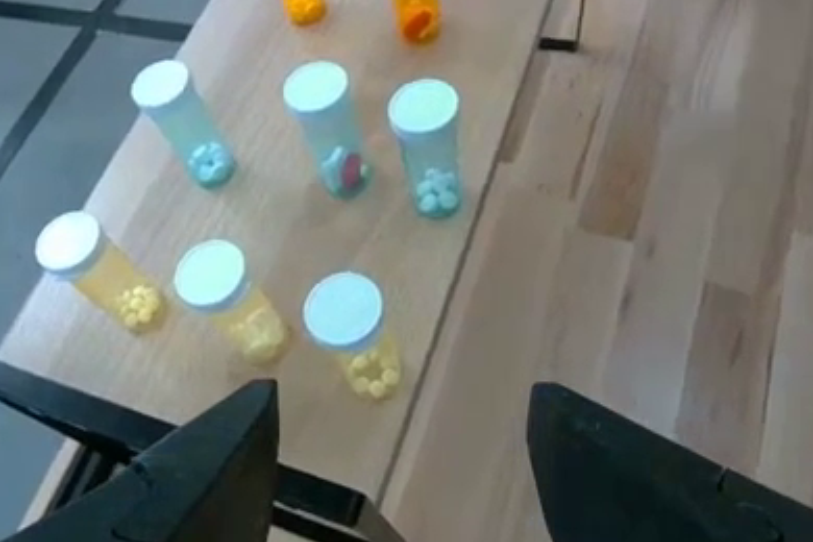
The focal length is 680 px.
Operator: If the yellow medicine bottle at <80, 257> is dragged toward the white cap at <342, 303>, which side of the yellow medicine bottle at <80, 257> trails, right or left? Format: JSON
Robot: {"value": "left"}
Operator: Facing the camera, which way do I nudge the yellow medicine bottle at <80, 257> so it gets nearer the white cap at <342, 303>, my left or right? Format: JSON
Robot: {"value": "left"}
